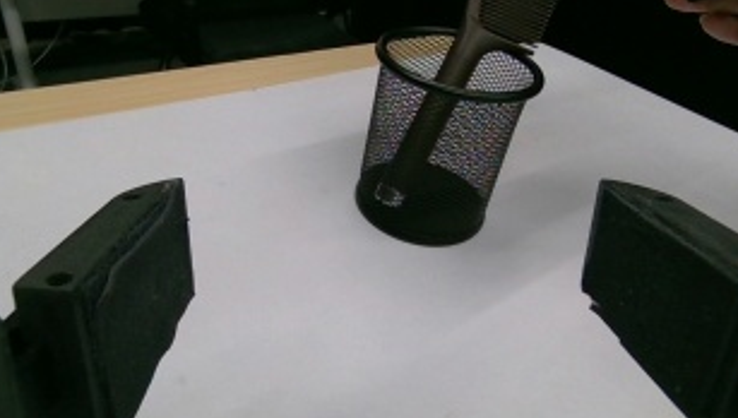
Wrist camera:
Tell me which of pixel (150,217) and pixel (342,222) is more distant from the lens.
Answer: pixel (342,222)
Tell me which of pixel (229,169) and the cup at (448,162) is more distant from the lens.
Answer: pixel (229,169)
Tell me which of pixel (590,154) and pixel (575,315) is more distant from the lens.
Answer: pixel (590,154)
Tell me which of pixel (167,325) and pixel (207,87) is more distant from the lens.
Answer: pixel (207,87)
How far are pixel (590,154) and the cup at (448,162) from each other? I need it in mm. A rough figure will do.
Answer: ~208mm
